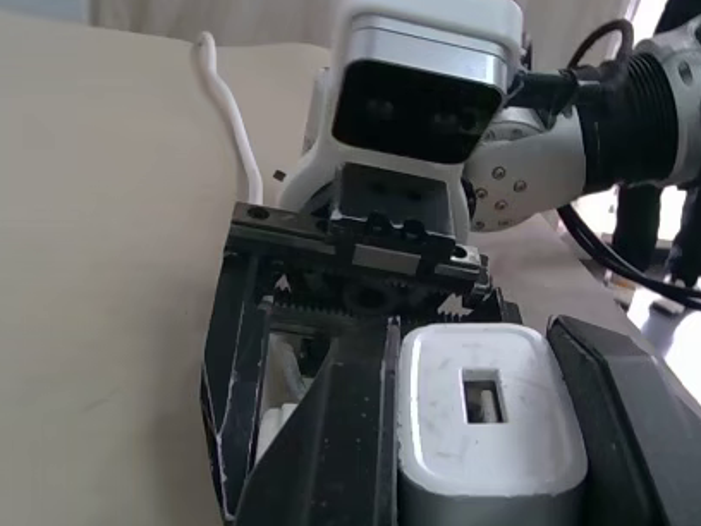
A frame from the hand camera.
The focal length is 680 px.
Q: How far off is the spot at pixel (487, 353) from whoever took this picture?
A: approx. 3.5 in
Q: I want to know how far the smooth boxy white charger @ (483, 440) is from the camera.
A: approx. 3.0 in
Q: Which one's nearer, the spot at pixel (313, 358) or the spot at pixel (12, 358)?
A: the spot at pixel (313, 358)
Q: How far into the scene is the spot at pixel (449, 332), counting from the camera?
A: approx. 3.7 in
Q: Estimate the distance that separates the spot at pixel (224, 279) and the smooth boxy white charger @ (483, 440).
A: approx. 4.7 in
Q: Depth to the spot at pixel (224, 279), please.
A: approx. 7.2 in
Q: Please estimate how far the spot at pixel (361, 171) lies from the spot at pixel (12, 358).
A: approx. 5.3 in
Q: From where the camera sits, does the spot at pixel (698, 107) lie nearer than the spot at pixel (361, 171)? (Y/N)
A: N
